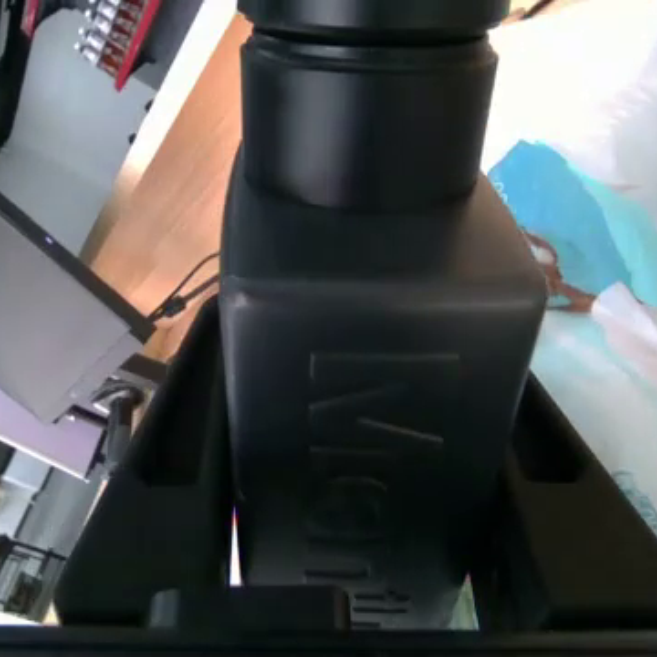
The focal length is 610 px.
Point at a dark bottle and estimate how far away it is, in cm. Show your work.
Pixel: (384, 283)
Edge pixels: (221, 313), (541, 313)
Size in pixels = 541 - 221 = 320 px
Physical size ≈ 3.4 cm
Depth = focal length * physical size / size in pixels = 610 * 3.4 / 320 = 6.5 cm
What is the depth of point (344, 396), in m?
0.069
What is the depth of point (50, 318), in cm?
46.5
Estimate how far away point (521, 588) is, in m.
0.073
